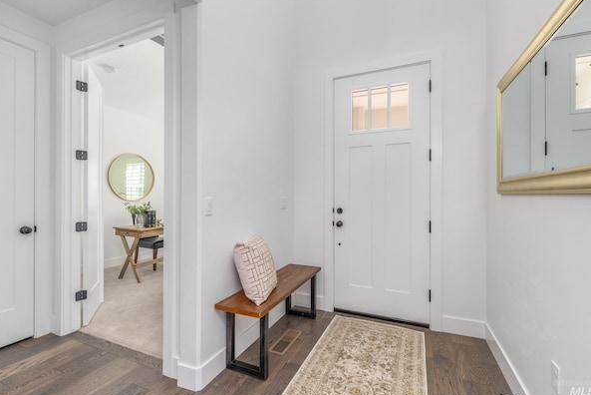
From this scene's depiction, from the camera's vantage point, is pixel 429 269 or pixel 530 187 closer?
pixel 530 187

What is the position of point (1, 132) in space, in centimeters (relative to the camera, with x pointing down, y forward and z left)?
(-51, 215, 229)

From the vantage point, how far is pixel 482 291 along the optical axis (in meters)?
2.29

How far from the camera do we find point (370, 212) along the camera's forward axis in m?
2.71

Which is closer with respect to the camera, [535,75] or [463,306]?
[535,75]

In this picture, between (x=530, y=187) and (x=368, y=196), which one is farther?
(x=368, y=196)

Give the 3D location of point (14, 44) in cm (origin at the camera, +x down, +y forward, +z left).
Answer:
(-123, 222, 225)

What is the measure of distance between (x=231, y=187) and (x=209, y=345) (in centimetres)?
106

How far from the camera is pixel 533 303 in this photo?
4.60 ft

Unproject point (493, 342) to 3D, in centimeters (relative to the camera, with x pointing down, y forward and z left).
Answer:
(107, 203, -146)

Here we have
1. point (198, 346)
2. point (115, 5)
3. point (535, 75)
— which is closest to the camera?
point (535, 75)

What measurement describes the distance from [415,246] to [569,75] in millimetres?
1708

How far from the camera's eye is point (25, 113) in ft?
7.52

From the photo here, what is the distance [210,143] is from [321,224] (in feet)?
4.96

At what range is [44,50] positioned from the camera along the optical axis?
7.84 feet

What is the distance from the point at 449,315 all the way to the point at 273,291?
1569mm

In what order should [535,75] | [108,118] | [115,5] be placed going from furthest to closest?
[108,118] > [115,5] > [535,75]

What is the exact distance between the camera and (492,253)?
2.11m

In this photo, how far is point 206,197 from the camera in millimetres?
1770

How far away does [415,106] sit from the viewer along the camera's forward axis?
2.53 m

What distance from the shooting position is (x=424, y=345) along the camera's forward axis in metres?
2.17

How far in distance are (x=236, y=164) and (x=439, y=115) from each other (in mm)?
1803

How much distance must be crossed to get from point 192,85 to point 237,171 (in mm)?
654
